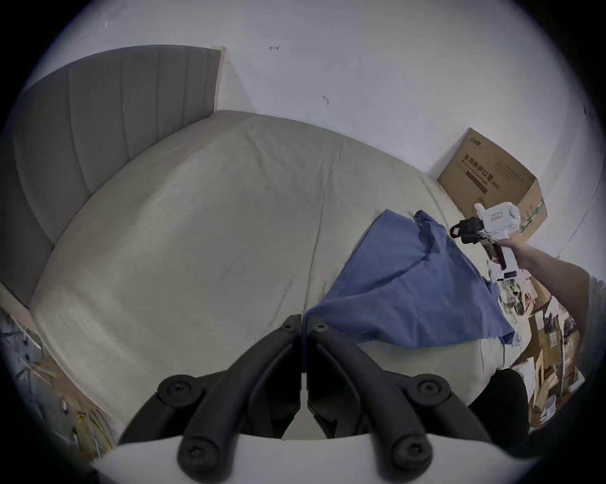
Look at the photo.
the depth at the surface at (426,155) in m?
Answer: 0.898 meters.
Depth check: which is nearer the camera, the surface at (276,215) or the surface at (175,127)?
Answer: The surface at (276,215).
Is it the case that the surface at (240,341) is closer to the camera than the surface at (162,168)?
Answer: Yes.
